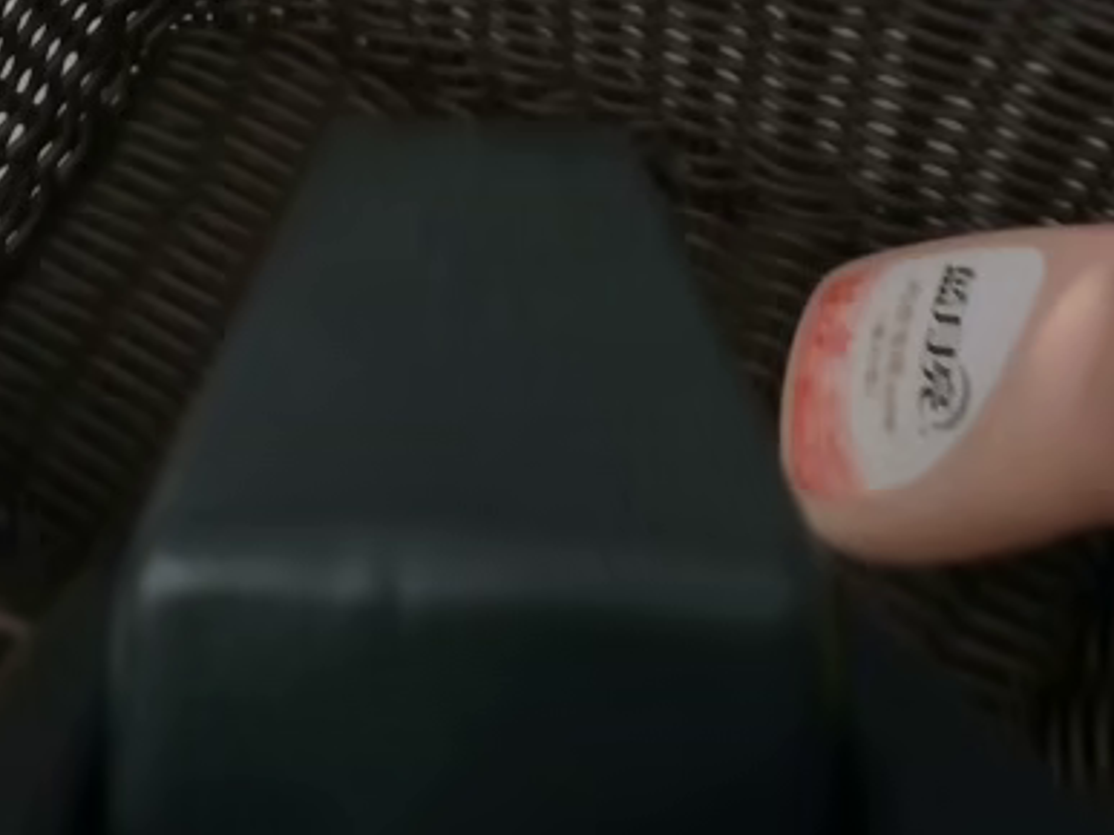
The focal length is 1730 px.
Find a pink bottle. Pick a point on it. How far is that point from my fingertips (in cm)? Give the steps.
Where the fingertips would meet: pixel (476, 625), depth ≈ 12.0 cm
Pink bottle: pixel (1014, 390), depth ≈ 26.1 cm
Forward = object depth - fingertip depth = 26.1 - 12.0 = 14.1 cm
Right of the fingertips ≈ 8.6 cm
Down from the fingertips ≈ 0.1 cm
Straight-line distance = √(forward² + right² + down²) = √(14.1² + 8.6² + 0.1²) = 16.5 cm
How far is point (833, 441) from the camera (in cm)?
29.2
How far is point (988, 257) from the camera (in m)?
0.28
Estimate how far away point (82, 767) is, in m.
0.08
